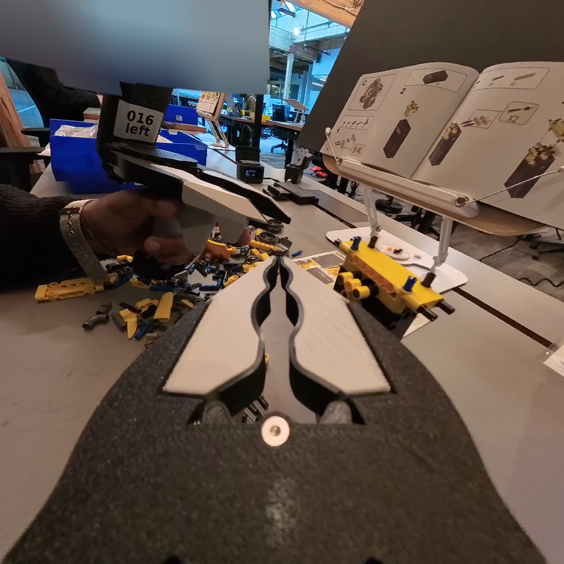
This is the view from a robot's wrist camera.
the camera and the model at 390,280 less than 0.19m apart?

yes

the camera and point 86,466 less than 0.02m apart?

no

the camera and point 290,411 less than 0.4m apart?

yes

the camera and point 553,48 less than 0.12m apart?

no

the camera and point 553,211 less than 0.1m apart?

no

